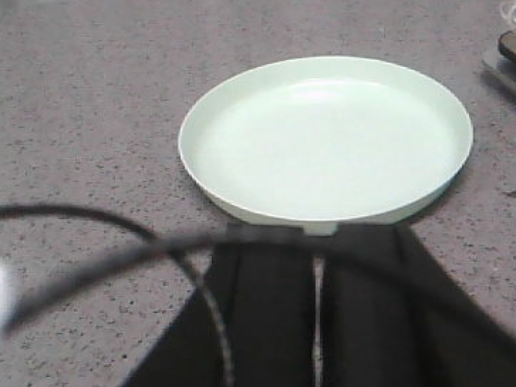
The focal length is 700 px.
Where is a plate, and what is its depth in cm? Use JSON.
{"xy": [314, 142], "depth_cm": 45.4}
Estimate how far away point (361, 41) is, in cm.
58.6
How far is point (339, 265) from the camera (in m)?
0.101
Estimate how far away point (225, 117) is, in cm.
47.9
